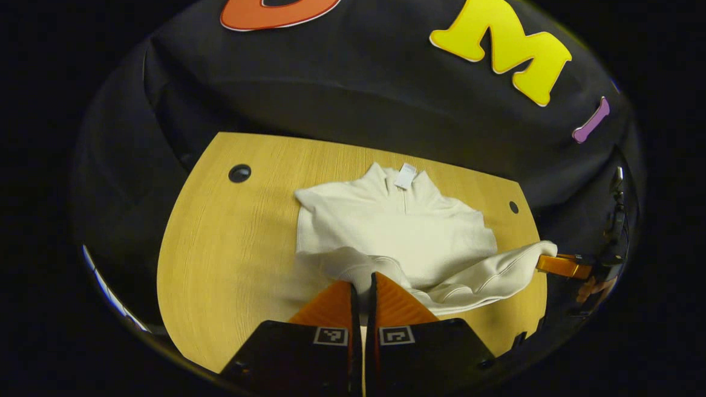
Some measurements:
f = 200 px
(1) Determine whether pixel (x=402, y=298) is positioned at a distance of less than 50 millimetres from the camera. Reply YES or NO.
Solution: NO
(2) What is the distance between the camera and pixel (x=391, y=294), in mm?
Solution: Looks like 113 millimetres.
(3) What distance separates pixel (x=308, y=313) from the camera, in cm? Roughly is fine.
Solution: It's 9 centimetres away.
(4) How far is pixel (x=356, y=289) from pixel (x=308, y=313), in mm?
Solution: My estimate is 48 millimetres.
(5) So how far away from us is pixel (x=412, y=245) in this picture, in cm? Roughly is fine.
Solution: 36 centimetres or so.
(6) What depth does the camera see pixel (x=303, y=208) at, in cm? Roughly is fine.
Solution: 36 centimetres.
